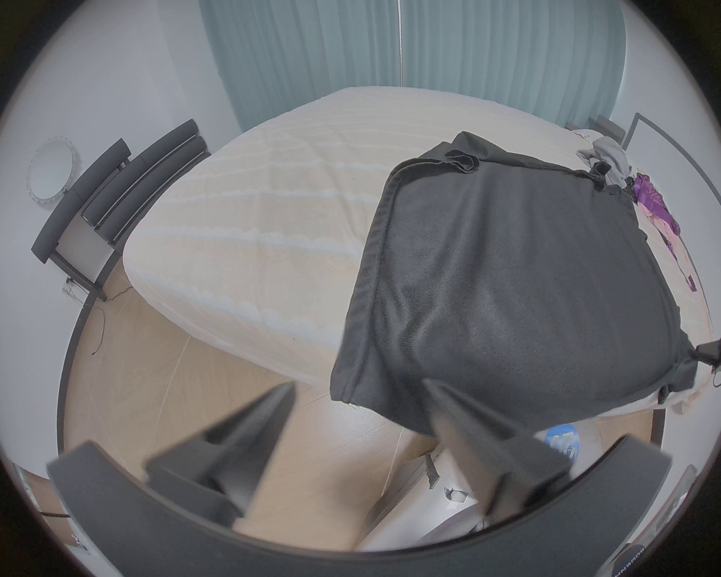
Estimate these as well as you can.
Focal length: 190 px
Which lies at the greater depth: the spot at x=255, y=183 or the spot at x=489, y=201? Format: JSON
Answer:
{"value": "spot at x=255, y=183"}
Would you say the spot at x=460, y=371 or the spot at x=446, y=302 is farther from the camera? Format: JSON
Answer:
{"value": "spot at x=446, y=302"}
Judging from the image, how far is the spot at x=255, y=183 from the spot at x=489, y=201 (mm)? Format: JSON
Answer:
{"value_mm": 306}
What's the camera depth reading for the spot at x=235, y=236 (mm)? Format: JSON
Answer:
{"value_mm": 186}
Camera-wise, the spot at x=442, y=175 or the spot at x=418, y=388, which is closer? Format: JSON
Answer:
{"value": "spot at x=418, y=388"}
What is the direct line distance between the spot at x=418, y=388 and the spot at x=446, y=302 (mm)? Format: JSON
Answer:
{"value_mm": 61}
